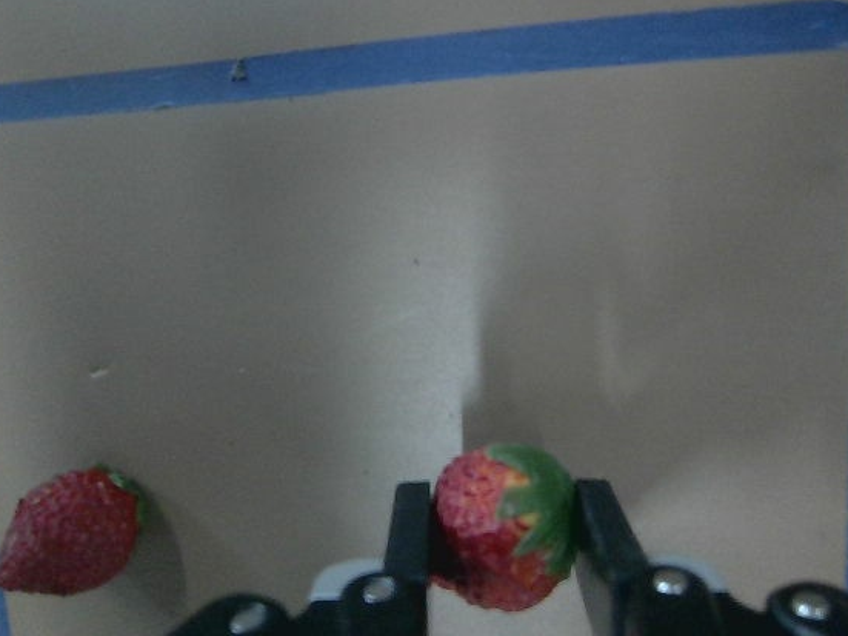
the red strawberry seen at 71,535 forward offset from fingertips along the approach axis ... 1.1 cm.
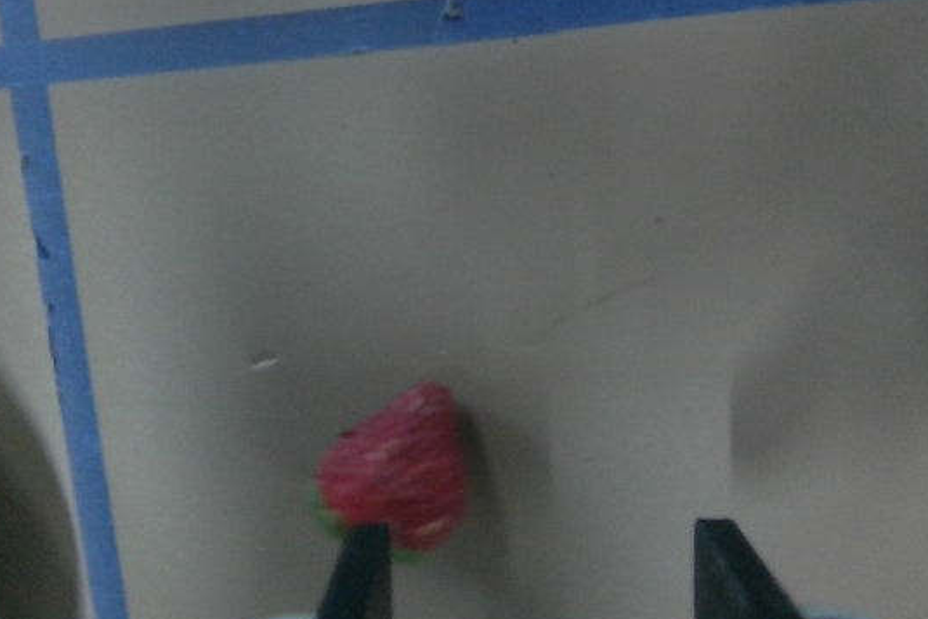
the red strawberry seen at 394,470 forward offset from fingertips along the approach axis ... 1.5 cm.
